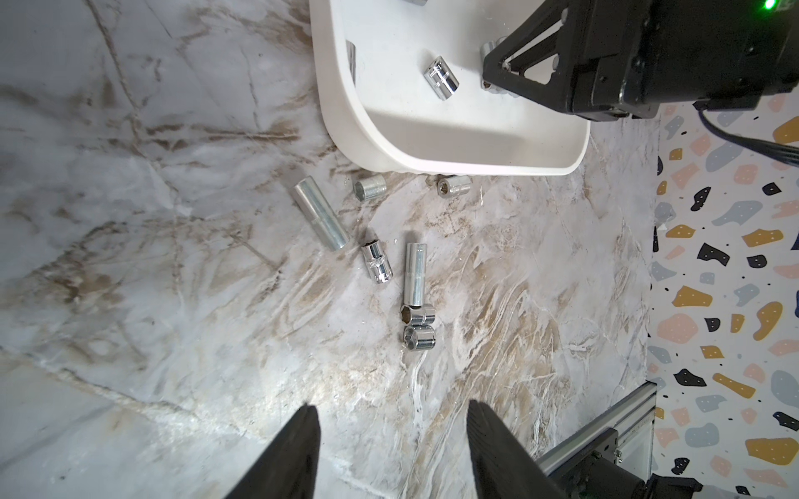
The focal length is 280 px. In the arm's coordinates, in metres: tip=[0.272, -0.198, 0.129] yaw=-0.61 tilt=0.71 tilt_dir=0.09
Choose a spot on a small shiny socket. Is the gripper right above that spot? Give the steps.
Small shiny socket: at (378, 265)
Spot straight below the gripper: (301, 334)
Gap right in the image ≈ 0.051 m
Gap up in the image ≈ 0.043 m
Image right, in the arm's axes = (cos(yaw), sin(yaw)) = (cos(-0.61), sin(-0.61)) = (0.820, -0.573)
Image up, in the arm's axes = (-sin(yaw), cos(yaw)) = (0.573, 0.820)
Move = gap right × image right + gap up × image up = 0.051 × (0.820, -0.573) + 0.043 × (0.573, 0.820) = (0.066, 0.006) m
Target = tip + move = (0.272, -0.198) + (0.066, 0.006) = (0.338, -0.192) m
Distance to move = √(0.066² + 0.006²) = 0.066 m
Lined up (within 0.02 m)? 0.066 ≥ 0.02, so no
